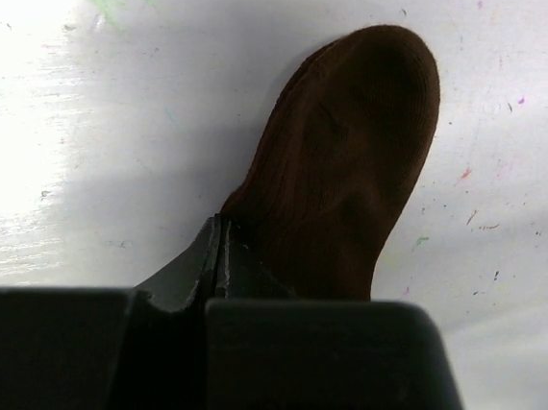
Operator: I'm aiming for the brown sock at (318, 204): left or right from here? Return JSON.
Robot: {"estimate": "right"}
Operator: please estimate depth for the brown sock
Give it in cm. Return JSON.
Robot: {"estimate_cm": 16.0}
